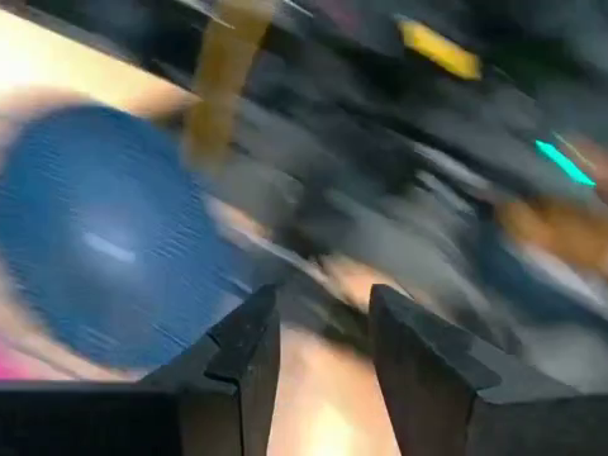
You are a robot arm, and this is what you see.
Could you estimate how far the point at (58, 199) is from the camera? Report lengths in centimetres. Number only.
26.7
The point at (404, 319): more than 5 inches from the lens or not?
No
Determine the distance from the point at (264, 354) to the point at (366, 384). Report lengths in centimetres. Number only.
43.0
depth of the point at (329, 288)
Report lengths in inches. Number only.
22.5
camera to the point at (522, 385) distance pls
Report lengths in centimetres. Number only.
5.8
